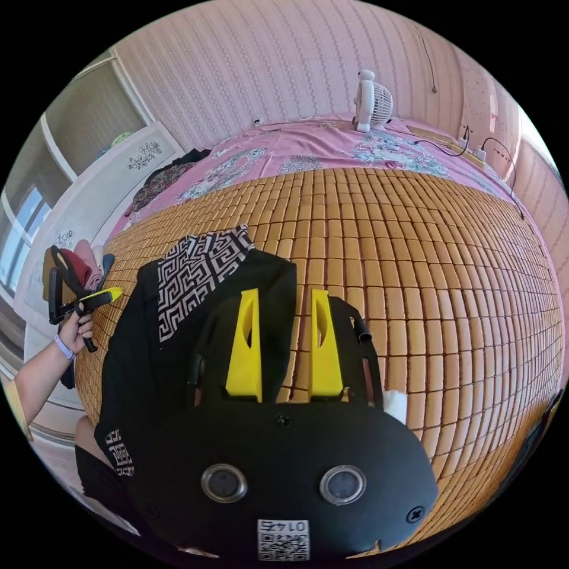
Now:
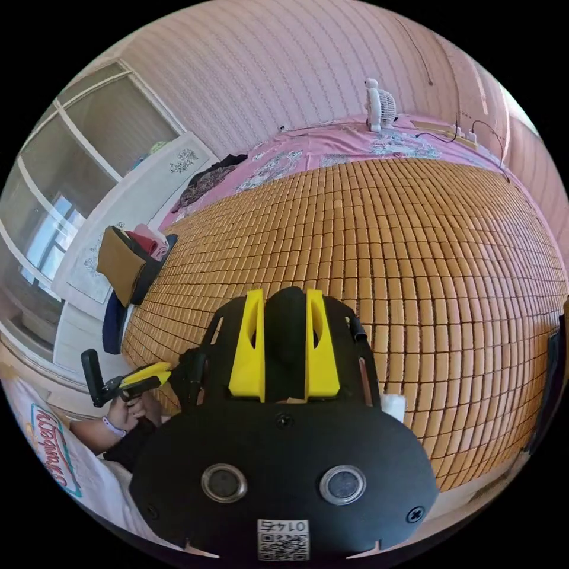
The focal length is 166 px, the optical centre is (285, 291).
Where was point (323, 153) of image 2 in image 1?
[290, 154]
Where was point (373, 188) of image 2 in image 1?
[352, 218]
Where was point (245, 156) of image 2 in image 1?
[208, 151]
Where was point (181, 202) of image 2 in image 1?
[133, 205]
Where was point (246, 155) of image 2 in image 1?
[209, 151]
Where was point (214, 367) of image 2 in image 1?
on the gripper
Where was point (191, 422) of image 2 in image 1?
on the gripper
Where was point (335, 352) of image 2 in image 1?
on the gripper
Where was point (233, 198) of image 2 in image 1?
[172, 212]
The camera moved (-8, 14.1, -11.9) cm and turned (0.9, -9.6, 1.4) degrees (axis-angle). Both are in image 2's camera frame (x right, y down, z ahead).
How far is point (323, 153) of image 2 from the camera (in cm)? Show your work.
Same point in image 1: (290, 154)
Lens distortion: too large to triangulate
Depth ≈ 52.6 cm
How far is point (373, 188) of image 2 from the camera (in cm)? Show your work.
Same point in image 1: (352, 218)
Lens distortion: too large to triangulate
Depth ≈ 32.9 cm
